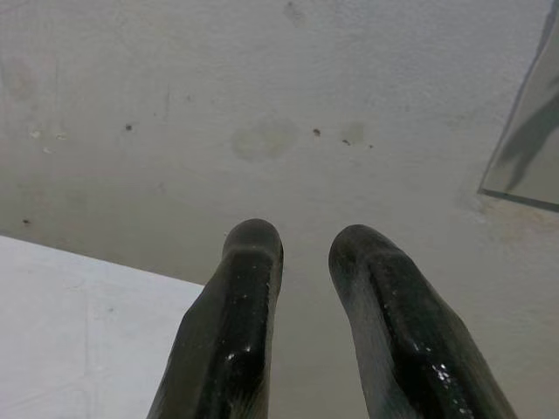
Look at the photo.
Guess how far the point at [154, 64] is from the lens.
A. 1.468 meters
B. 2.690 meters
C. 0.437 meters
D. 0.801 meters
C
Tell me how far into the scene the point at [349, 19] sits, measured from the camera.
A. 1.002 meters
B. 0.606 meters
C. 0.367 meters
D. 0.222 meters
C
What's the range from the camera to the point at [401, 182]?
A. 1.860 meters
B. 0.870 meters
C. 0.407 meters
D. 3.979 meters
C
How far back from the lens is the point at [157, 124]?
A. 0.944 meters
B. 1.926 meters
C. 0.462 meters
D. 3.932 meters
C
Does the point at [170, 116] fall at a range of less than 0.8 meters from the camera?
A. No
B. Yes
B
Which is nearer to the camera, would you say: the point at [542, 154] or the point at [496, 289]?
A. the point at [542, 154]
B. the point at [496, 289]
A
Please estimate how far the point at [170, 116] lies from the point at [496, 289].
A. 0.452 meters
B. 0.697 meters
A
